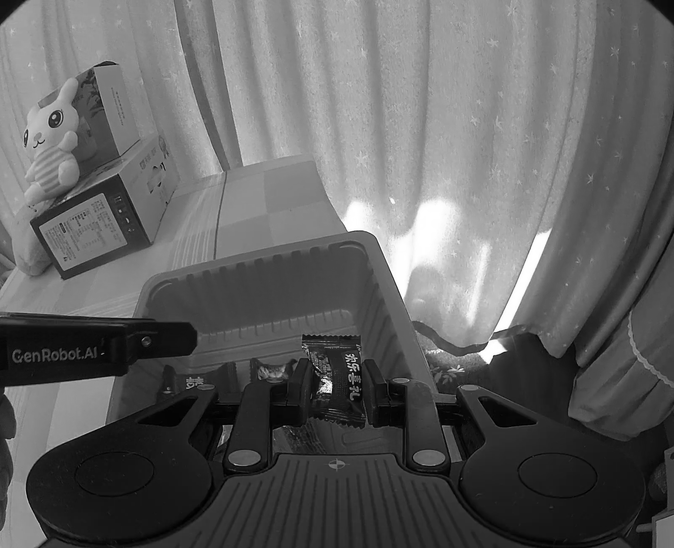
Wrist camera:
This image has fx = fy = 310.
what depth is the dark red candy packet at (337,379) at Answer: Close to 135 mm.
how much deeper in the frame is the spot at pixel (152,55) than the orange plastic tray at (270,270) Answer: Roughly 138 mm.
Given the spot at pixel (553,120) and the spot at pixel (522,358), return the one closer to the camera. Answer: The spot at pixel (553,120) is closest.
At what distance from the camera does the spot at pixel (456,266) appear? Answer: 819 mm.
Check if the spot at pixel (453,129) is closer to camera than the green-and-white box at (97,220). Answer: nope
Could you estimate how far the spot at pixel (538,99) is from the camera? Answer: It's roughly 445 mm from the lens.
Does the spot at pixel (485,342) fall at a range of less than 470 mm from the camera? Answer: nope
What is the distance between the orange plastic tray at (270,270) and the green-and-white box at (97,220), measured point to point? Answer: I get 322 mm.
